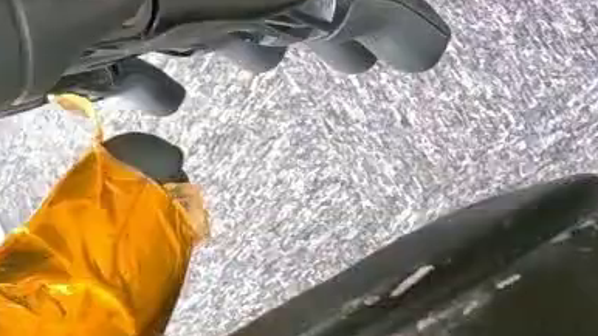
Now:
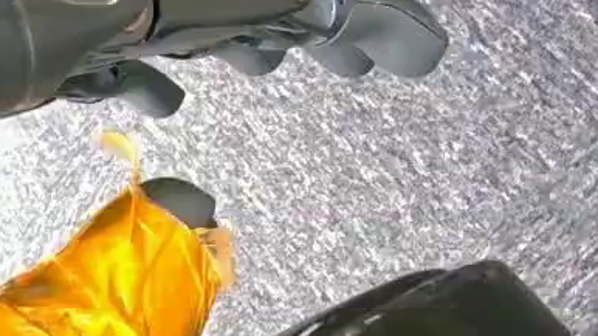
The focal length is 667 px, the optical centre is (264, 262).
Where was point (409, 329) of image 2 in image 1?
[556, 297]
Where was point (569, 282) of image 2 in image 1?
out of view
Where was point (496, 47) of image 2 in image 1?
out of view
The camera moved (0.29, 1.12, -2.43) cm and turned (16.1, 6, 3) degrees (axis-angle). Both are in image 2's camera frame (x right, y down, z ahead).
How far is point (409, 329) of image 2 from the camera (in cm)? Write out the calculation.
Match in image 1: (556, 297)
Lens distortion: small
Without the rotation = (556, 297) rotated by (-16.1, -6, -3) degrees = (495, 473)
Shift in y = 473 − 329 = 144 px
Pixels from centre = 473 − 262 = 211 px
Depth = (focal length × move down − pixels from centre × move ahead) / shift = (667 × 1.12 − 211 × (-2.43)) / 144 = (747.04 − (-512.73)) / 144 = 1259.77 / 144 = 8.7 cm
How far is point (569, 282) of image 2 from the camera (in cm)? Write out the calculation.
Match in image 1: out of view, so can't triangulate
Depth by eye ≈ 59.9 cm
